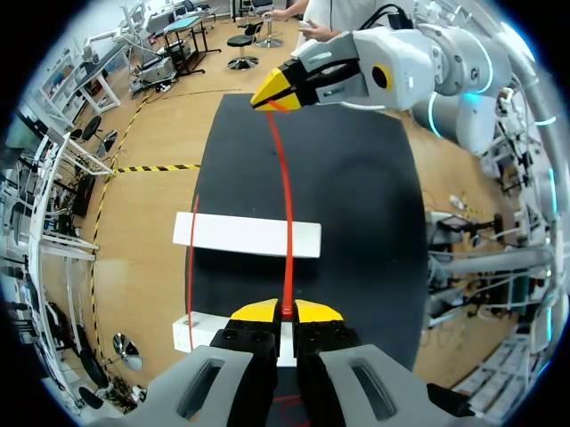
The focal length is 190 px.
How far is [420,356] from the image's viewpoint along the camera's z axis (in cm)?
107.9

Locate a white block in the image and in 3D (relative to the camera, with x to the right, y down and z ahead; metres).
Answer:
(247, 235), at (-0.074, 0.027, 0.326)

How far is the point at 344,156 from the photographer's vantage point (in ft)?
1.675

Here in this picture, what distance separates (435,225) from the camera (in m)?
0.991

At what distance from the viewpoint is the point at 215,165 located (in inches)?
18.31

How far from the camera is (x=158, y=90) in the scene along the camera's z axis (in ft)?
4.648

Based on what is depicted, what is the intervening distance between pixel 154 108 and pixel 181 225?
80.07 inches

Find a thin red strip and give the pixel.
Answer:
(289,228)

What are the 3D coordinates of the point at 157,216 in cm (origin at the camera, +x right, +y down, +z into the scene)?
(-98.6, -2.4, 116.0)

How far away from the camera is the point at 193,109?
1395 millimetres

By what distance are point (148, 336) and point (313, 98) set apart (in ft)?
5.635

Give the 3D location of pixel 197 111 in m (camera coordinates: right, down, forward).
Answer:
(-0.856, -1.009, 1.392)

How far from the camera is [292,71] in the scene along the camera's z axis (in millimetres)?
142

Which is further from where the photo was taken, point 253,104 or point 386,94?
point 253,104

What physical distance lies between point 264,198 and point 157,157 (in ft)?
4.674

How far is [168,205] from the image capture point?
1188 millimetres

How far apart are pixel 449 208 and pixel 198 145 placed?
2.492 meters

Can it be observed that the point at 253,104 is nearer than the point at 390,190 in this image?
Yes

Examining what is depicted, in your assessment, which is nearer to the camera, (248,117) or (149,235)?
(248,117)
